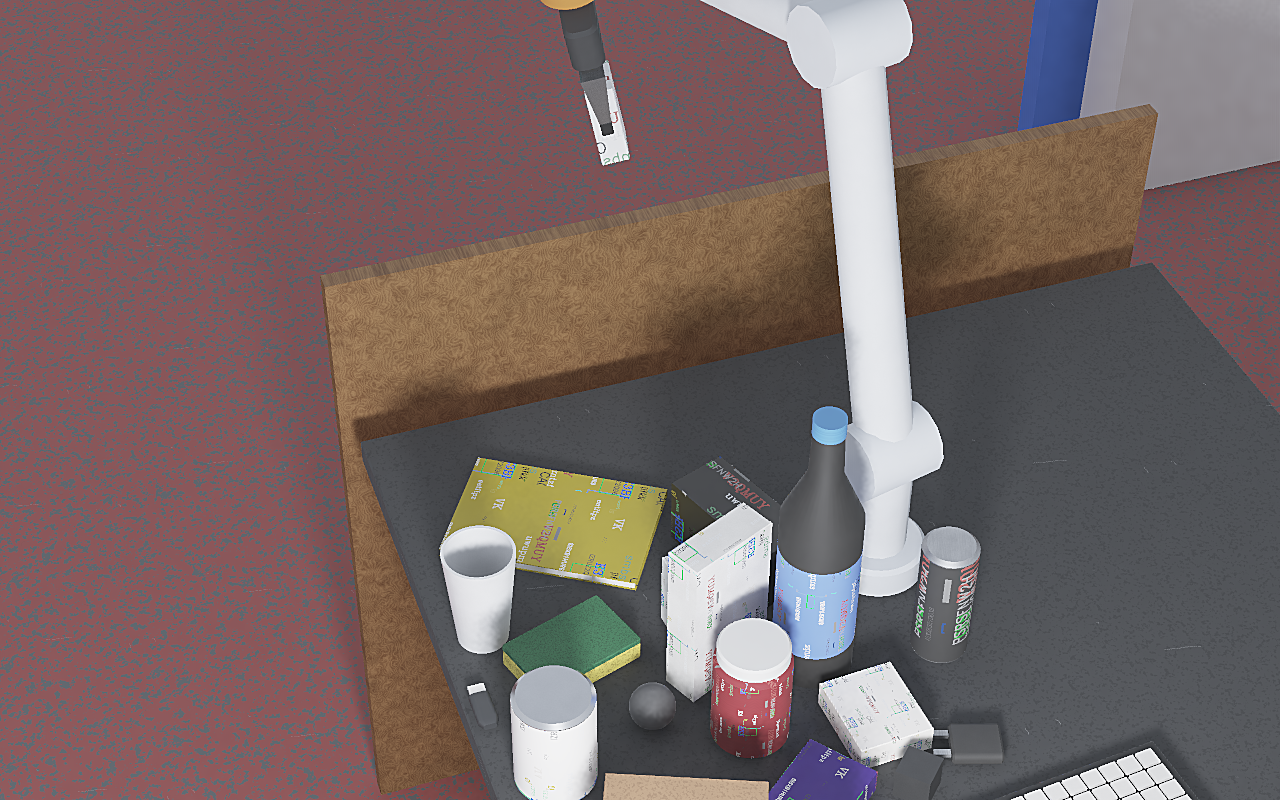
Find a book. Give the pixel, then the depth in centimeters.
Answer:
[564, 520], 224.7 centimeters

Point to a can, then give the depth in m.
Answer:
(554,733), 1.923 m

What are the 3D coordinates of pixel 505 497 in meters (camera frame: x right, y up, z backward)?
(-0.134, -0.097, -2.271)

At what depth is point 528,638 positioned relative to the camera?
210.8 centimetres

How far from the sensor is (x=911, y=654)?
212.9 cm

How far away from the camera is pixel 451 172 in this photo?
378.7 cm

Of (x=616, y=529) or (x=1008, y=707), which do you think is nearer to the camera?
(x=1008, y=707)

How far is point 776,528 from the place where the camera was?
214.8 centimetres

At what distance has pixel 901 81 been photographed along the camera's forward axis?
157.36 inches

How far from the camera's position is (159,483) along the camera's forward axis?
3.22m

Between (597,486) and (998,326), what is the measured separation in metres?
0.51

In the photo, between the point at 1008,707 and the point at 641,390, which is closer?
the point at 1008,707

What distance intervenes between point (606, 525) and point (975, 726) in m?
0.42

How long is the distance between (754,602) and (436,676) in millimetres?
736

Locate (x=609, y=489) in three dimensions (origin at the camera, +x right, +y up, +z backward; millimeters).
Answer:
(-31, -90, -2280)

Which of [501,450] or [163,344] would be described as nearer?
[501,450]

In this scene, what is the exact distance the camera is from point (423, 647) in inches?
104.85

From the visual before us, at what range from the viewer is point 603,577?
218.9 centimetres

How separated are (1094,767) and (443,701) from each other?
0.97 metres
